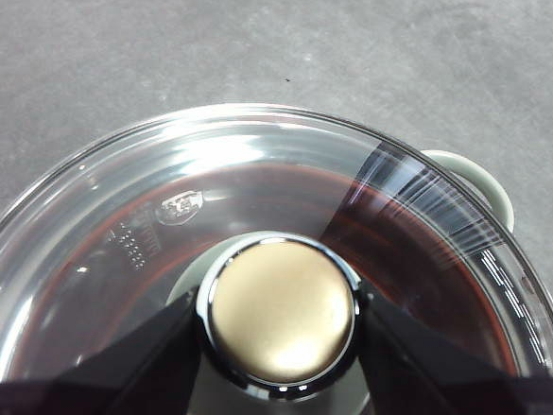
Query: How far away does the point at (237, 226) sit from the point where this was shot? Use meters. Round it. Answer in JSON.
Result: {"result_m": 0.22}
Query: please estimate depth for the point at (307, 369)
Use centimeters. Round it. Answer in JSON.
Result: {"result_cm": 11}
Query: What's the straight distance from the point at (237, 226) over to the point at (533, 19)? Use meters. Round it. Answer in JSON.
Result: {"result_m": 0.50}
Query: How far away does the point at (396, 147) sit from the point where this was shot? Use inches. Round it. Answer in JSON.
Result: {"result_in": 8}
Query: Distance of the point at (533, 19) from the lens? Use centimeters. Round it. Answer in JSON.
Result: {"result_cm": 51}
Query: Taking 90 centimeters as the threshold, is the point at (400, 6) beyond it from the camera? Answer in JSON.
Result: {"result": false}
